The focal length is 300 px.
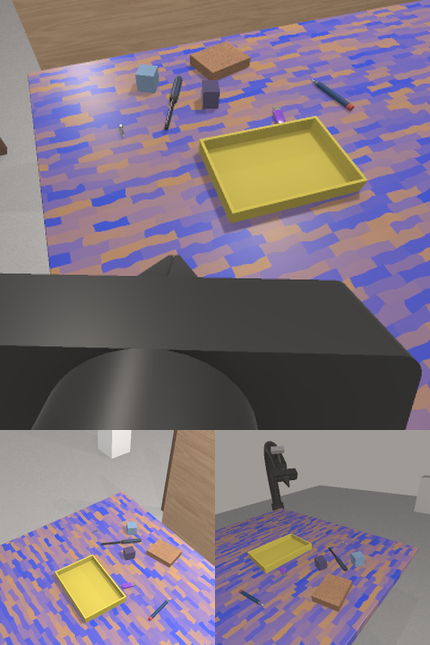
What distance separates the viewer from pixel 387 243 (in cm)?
43.8

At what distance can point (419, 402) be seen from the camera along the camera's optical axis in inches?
13.11

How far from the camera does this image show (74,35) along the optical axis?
84.5 centimetres

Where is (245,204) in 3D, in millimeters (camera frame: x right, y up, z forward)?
(42, 15, 450)

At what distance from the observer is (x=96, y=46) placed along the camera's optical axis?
2.929ft

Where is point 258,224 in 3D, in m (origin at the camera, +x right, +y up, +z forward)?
(0.059, -0.013, 0.438)

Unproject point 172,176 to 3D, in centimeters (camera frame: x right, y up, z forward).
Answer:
(-7.0, 6.2, 47.4)

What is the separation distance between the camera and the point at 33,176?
62.83 inches

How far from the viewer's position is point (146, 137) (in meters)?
0.518

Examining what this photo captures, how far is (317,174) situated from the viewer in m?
0.494

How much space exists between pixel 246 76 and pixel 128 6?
491mm

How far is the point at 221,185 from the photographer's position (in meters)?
0.437

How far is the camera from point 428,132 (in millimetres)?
575
